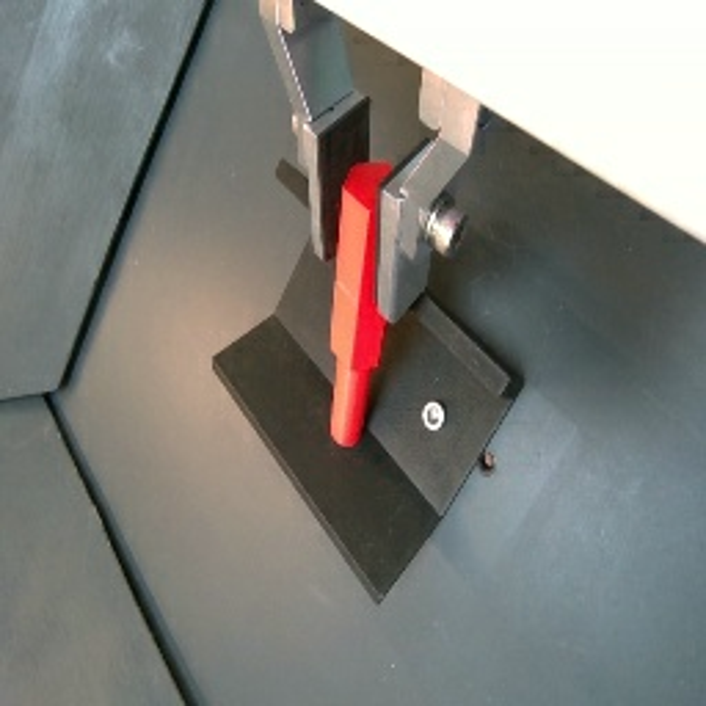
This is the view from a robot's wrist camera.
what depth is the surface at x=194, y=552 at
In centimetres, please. It's about 26.9cm away.
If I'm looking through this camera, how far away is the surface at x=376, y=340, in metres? Roughly 0.168m.
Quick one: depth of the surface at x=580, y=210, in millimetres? Estimated at 177mm.
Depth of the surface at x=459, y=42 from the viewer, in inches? I'd say 2.6in.
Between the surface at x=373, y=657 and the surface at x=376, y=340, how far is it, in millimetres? 123mm
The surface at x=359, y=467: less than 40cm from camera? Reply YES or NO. YES.
